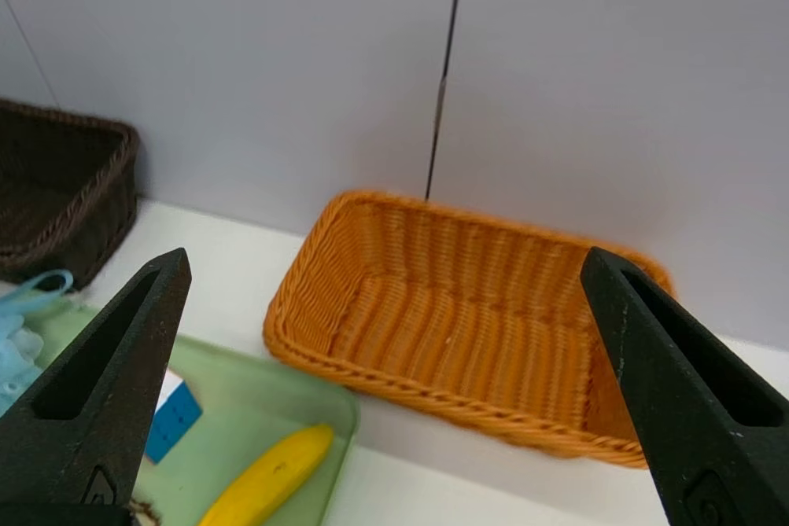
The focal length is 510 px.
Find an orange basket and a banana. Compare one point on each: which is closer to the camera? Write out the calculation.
Orange basket: at (428, 311), depth ≈ 49.0 cm
Banana: at (274, 476), depth ≈ 36.0 cm
Depths: 36.0 < 49.0
Answer: banana
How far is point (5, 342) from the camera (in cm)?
39.6
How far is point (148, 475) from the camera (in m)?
0.40
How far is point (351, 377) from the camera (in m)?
0.35
